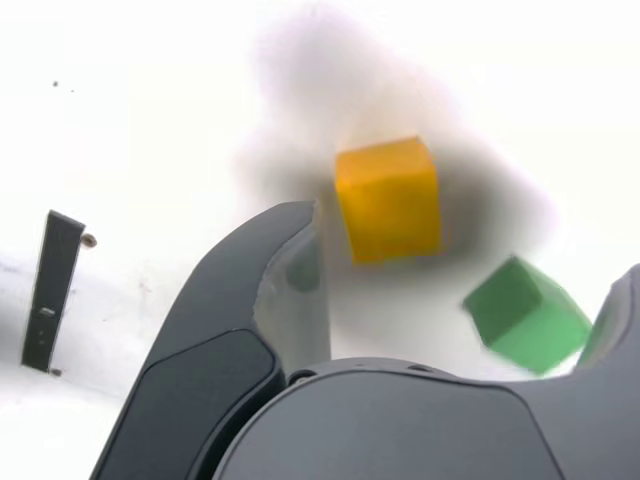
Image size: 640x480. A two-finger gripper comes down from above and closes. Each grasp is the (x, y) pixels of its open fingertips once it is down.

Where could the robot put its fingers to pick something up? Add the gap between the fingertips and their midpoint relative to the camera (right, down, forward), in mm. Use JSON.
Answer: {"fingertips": [[321, 202], [451, 177]], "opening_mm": 62, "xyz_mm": [33, -24, 187]}

